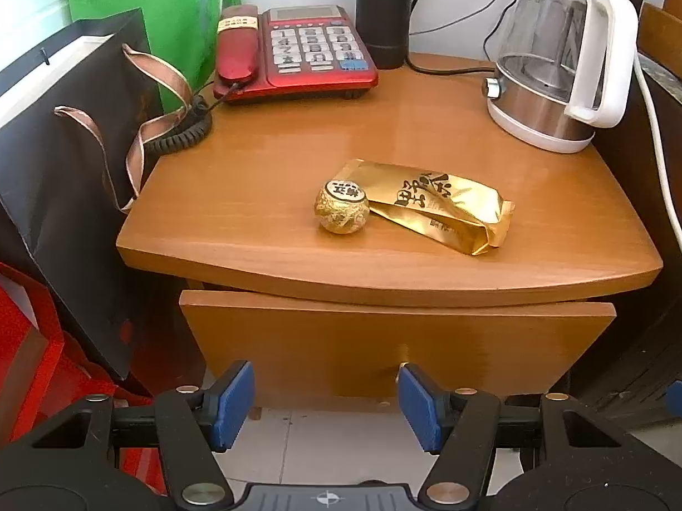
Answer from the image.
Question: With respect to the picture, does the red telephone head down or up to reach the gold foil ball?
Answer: Down.

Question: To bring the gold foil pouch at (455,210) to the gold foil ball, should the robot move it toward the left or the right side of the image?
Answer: Left.

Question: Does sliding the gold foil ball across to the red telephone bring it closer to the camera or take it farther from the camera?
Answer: Farther.

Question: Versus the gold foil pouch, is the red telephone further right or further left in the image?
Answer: Left.

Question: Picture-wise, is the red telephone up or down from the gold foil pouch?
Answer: Up.

